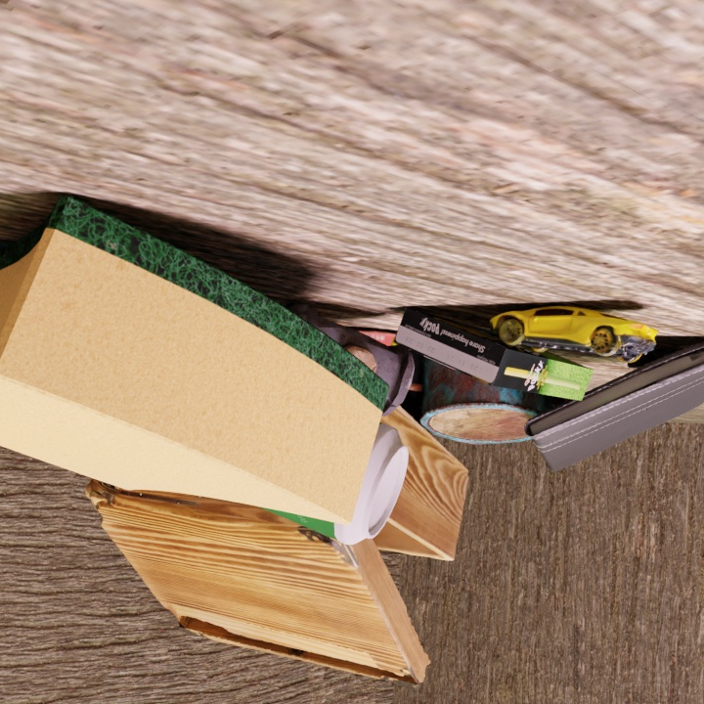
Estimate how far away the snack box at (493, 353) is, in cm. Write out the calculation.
Endpoints: (399, 328), (585, 392)
Actual size ≈ 13.9 cm
Size in pixels = √((585 − 399)² + (392 − 328)²) = 197 px
Focal length ≈ 900 px
Distance = focal length × actual size ÷ size in pixels = 900 × 13.9 ÷ 197 = 63.5 cm
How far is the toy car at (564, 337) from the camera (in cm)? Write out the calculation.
Endpoints: (490, 319), (656, 341)
Actual size ≈ 10.5 cm
Size in pixels = √((656 − 490)² + (341 − 319)²) = 167 px
Distance = focal length × actual size ÷ size in pixels = 900 × 10.5 ÷ 167 = 56.6 cm
